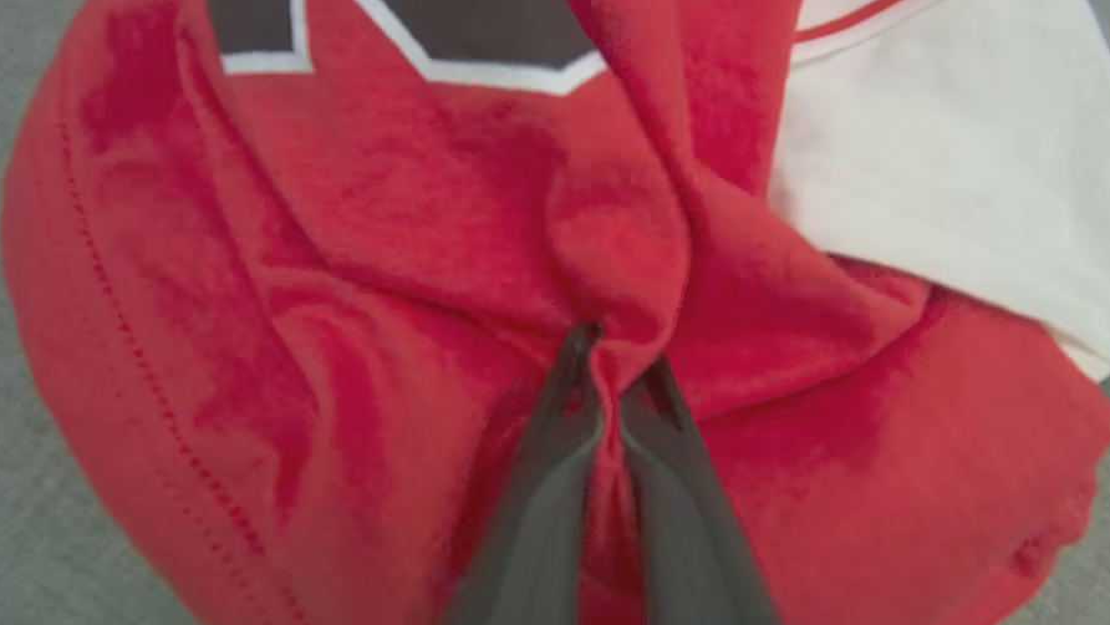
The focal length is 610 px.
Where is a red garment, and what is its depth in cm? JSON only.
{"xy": [334, 201], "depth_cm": 9.1}
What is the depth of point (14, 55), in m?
0.135
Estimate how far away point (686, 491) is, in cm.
6.8
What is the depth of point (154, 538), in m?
0.090
